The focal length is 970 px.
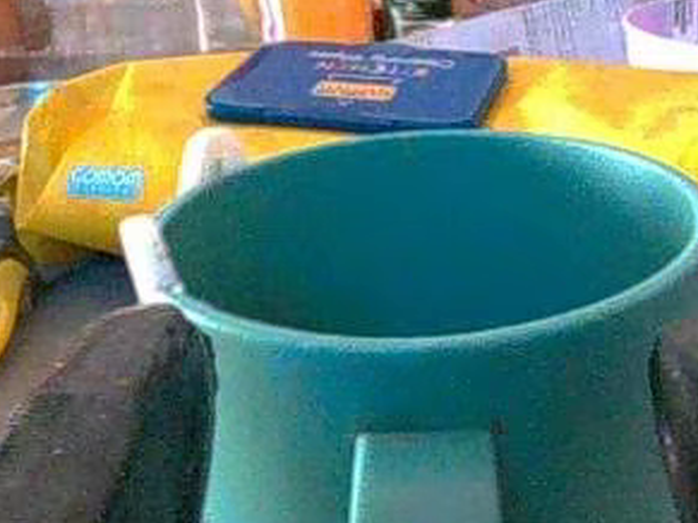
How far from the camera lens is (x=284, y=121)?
31.7 centimetres

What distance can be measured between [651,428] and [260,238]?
81 millimetres

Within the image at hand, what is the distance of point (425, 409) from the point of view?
0.116 metres

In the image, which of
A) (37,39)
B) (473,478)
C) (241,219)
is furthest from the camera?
(37,39)

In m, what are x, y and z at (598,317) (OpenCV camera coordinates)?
(0.030, 0.007, 0.117)

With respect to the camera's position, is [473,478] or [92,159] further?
[92,159]

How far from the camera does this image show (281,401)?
121 mm

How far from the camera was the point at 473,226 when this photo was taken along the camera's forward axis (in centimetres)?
18.8

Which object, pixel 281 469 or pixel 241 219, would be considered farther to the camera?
pixel 241 219

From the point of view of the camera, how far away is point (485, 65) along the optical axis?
325 mm

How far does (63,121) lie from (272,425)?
0.241m

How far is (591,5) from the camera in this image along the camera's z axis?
43.0 centimetres

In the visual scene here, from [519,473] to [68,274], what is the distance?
0.263 metres

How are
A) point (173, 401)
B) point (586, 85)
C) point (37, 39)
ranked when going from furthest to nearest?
point (37, 39)
point (586, 85)
point (173, 401)

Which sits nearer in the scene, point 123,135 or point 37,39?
point 123,135

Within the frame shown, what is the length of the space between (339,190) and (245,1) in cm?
44.0

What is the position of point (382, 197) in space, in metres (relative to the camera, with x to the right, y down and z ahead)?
(0.007, -0.012, 0.188)

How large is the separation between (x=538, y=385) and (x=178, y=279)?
6.7 cm

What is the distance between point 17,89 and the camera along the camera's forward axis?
0.519 meters

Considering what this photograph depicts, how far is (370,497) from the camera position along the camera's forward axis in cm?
11.0

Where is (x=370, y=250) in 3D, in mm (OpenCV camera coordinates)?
(4, -2, 190)

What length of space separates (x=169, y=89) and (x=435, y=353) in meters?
0.249

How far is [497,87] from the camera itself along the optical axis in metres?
0.319
